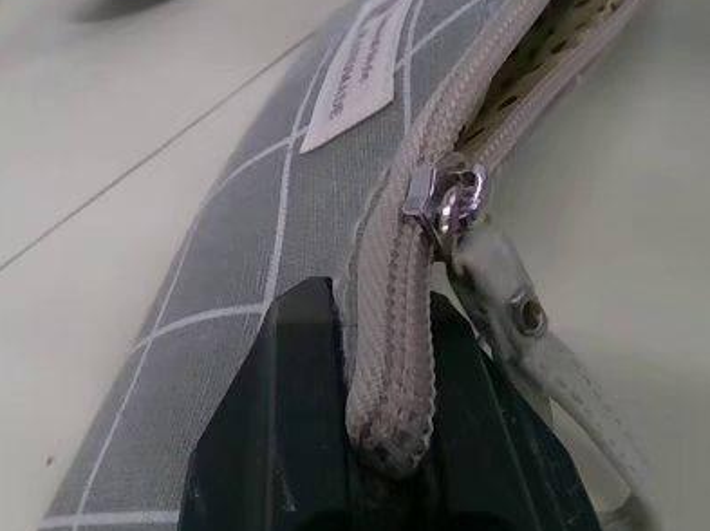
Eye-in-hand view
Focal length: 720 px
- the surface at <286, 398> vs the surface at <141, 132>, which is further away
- The surface at <141, 132>
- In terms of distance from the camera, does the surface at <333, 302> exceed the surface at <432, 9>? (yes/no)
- No
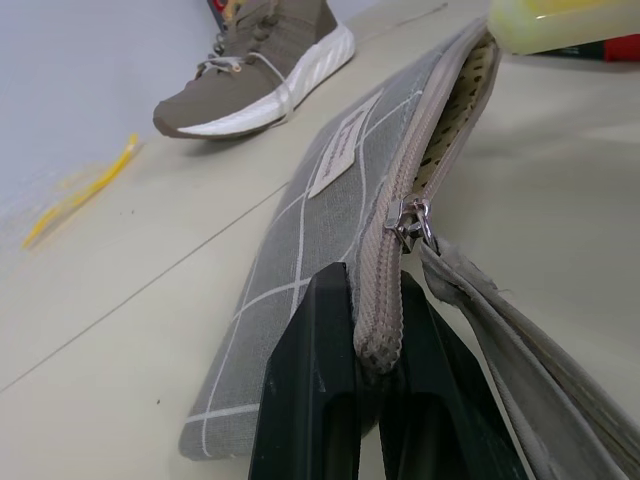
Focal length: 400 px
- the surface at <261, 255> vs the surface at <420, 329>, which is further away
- The surface at <261, 255>
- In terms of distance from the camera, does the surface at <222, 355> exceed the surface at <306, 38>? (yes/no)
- No
